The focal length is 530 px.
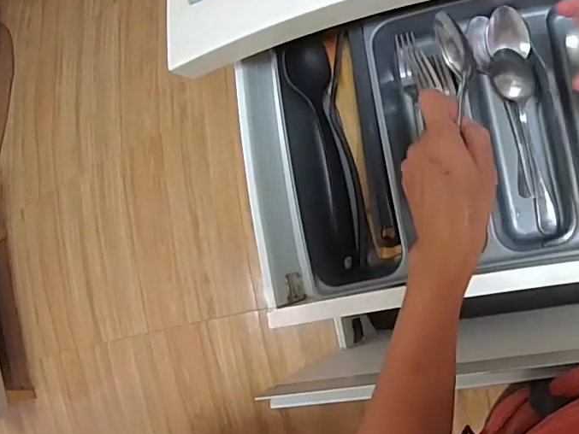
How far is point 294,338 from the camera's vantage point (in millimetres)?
1378

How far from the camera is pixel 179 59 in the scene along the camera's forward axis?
1.658ft

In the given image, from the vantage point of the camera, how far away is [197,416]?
1.572 metres

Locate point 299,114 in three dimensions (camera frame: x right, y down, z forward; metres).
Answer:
(0.006, -0.109, 0.561)

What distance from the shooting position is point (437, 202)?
0.349m

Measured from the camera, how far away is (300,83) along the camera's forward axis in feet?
1.857

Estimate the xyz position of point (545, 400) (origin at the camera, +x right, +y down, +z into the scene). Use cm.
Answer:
(19.5, 14.0, 35.1)

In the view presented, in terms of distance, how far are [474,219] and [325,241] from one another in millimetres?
228

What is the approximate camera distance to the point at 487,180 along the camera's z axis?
0.354 m

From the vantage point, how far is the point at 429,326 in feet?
1.123

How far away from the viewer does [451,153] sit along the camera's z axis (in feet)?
1.140

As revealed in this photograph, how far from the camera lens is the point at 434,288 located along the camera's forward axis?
346 millimetres

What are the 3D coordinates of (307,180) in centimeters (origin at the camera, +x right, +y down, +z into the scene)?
(1.7, -3.8, 55.1)
